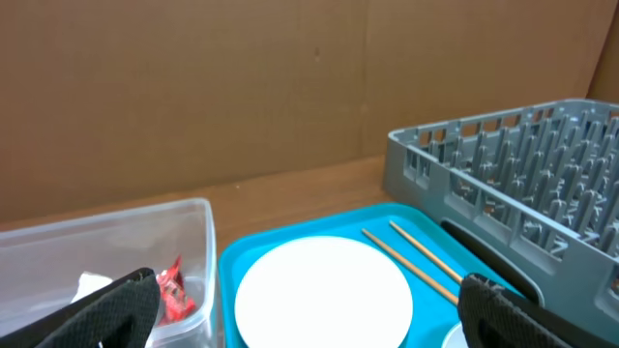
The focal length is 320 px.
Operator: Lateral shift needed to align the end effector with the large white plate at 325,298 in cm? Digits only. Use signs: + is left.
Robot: -1.7
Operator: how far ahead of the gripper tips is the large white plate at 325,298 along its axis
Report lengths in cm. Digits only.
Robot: 18.4
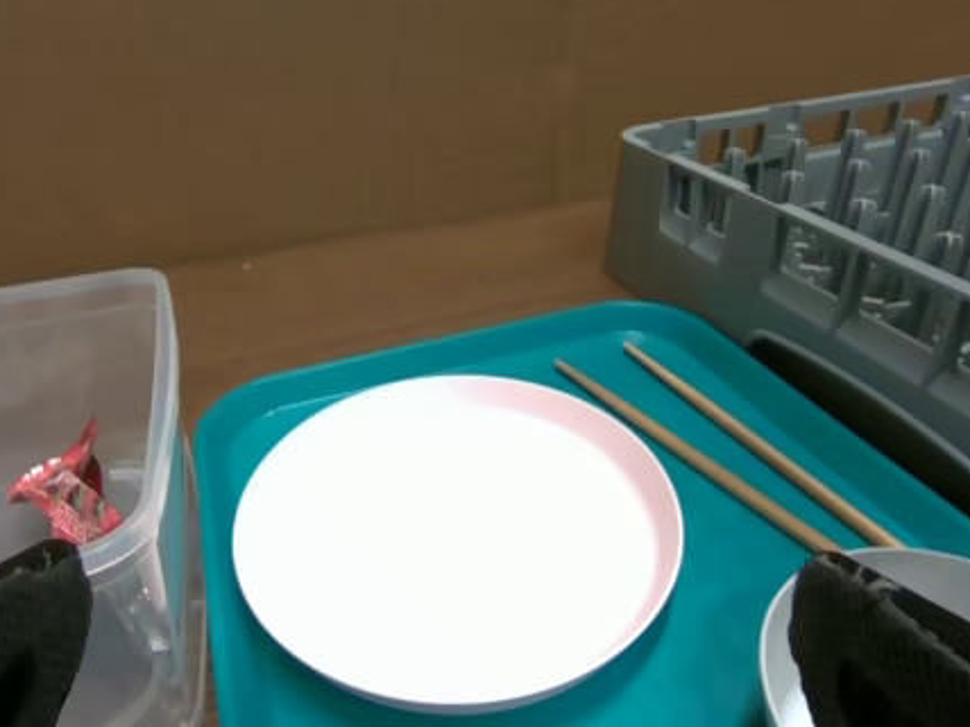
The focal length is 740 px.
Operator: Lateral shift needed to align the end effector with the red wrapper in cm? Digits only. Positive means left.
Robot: 14.8
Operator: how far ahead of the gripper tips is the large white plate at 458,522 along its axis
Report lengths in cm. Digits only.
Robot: 18.2
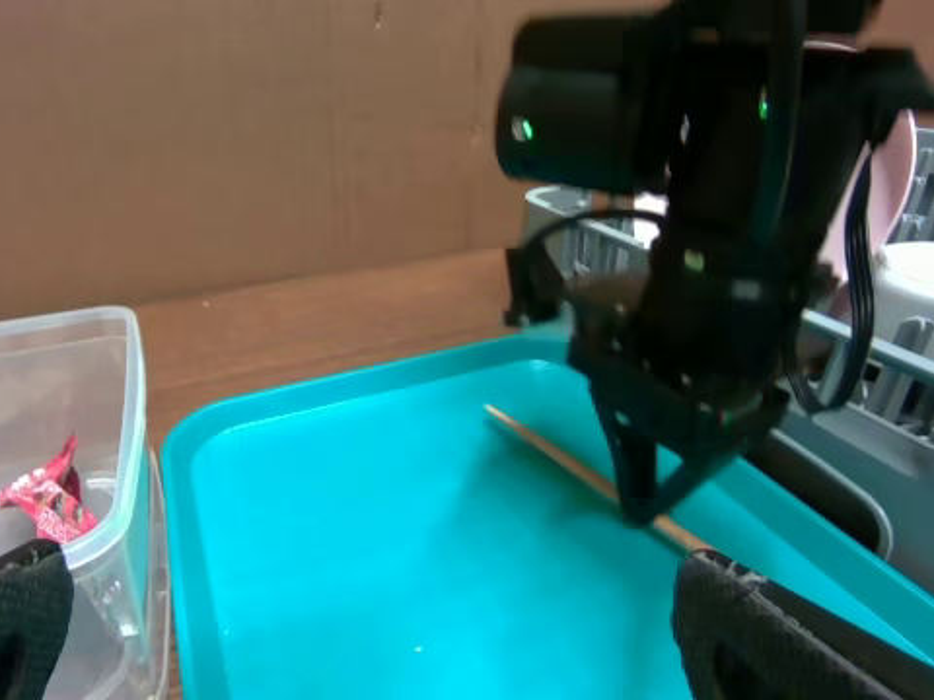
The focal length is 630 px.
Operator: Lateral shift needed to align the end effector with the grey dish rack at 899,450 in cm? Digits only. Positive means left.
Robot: -23.1
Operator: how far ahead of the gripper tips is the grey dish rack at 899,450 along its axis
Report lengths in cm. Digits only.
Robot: 15.7
